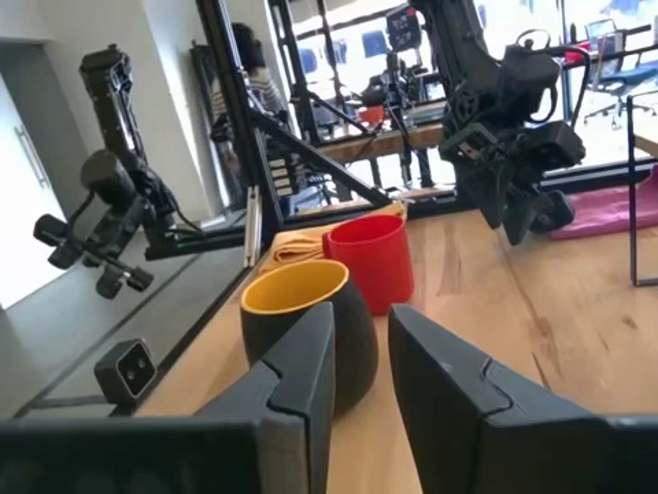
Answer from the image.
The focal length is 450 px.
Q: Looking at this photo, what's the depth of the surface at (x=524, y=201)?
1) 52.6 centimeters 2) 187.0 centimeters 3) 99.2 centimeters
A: 1)
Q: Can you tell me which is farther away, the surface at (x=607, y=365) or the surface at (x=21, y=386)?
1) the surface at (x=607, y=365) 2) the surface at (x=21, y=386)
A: 2)
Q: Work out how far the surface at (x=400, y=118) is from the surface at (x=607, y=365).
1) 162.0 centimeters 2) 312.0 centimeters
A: 1)
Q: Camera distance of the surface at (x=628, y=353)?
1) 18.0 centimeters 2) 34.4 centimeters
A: 2)
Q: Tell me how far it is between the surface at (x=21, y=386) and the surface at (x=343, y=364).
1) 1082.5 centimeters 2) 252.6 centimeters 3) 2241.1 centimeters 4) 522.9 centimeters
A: 2)
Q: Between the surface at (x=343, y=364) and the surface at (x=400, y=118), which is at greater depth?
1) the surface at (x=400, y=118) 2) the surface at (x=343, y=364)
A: 1)
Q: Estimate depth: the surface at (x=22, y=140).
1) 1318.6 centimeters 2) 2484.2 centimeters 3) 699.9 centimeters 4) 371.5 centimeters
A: 4)
